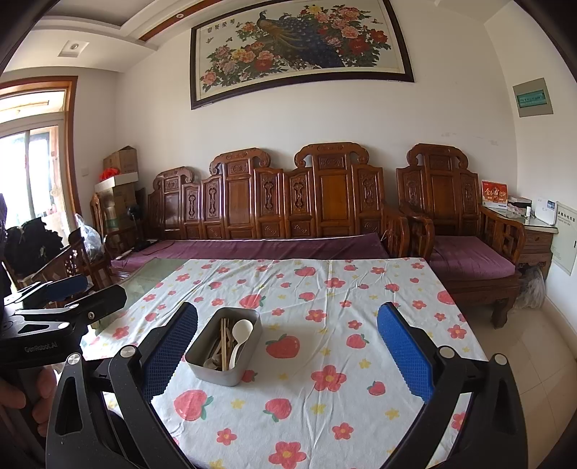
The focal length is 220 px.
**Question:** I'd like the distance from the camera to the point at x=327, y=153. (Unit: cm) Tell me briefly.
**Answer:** Maybe 143cm.

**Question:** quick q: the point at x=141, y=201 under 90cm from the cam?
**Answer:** no

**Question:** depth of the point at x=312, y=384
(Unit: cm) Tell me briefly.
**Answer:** Close to 37cm.

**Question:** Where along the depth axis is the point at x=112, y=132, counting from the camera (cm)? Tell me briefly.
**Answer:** 177cm or so.

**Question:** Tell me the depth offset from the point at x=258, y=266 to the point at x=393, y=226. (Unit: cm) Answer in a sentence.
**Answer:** That's about 17cm.

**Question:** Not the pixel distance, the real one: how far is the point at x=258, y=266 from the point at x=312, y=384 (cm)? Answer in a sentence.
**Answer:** I'd say 59cm.

